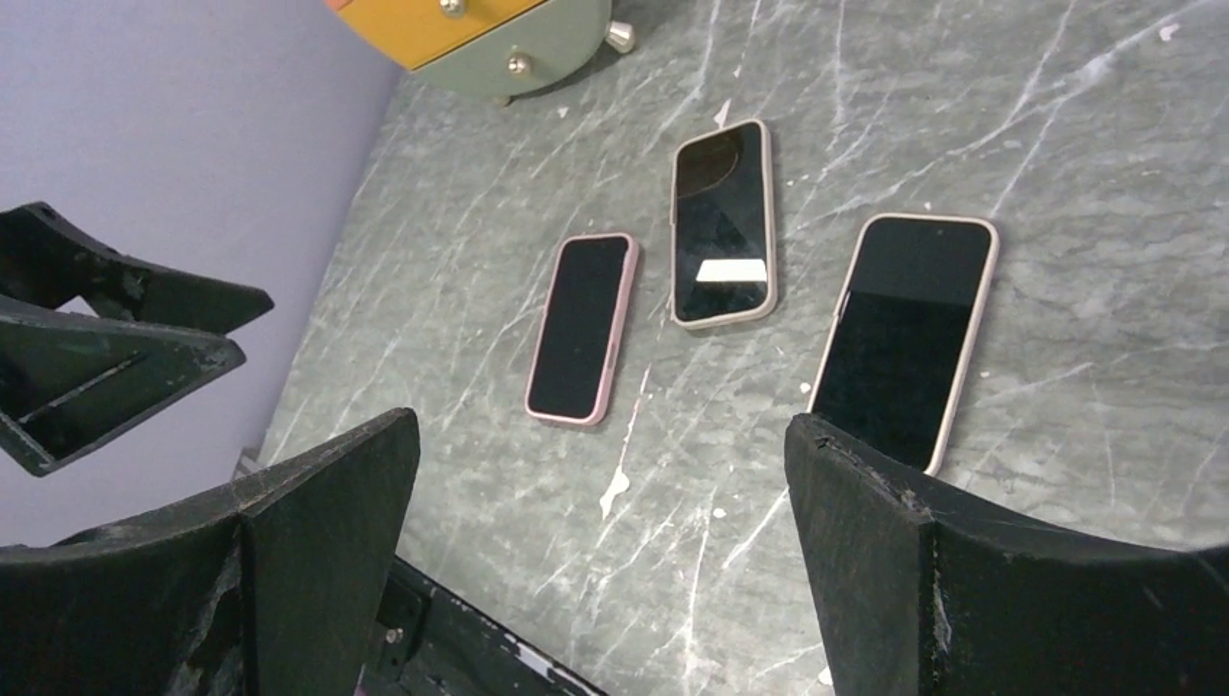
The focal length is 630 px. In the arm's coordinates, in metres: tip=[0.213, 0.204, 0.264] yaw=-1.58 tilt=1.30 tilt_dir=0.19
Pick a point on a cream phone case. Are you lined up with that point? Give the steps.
Cream phone case: at (941, 218)
Going straight down, the gripper lands at: (887, 515)
Error right in the image: about 0.057 m
Error up in the image: about 0.161 m
Image right, in the arm's axes = (cos(yaw), sin(yaw)) = (cos(-1.58), sin(-1.58)) = (-0.009, -1.000)
Image up, in the arm's axes = (-sin(yaw), cos(yaw)) = (1.000, -0.009)
Move = error right * image right + error up * image up = 0.057 * (-0.009, -1.000) + 0.161 * (1.000, -0.009) = (0.160, -0.058) m
New position = tip + move = (0.213, 0.204) + (0.160, -0.058) = (0.373, 0.146) m
Distance to move = sqrt(0.160^2 + (-0.058)^2) = 0.170 m
Lined up (within 0.02 m)? 0.170 >= 0.02, so no
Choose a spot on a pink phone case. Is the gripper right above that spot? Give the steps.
Pink phone case: at (594, 416)
Going straight down, the gripper lands at: (887, 515)
Error right in the image: about -0.190 m
Error up in the image: about 0.079 m
Image right, in the arm's axes = (cos(yaw), sin(yaw)) = (cos(-1.58), sin(-1.58)) = (-0.009, -1.000)
Image up, in the arm's axes = (-sin(yaw), cos(yaw)) = (1.000, -0.009)
Move = error right * image right + error up * image up = -0.190 * (-0.009, -1.000) + 0.079 * (1.000, -0.009) = (0.081, 0.189) m
New position = tip + move = (0.213, 0.204) + (0.081, 0.189) = (0.294, 0.393) m
Distance to move = sqrt(0.081^2 + 0.189^2) = 0.206 m
Lined up (within 0.02 m)? 0.206 >= 0.02, so no
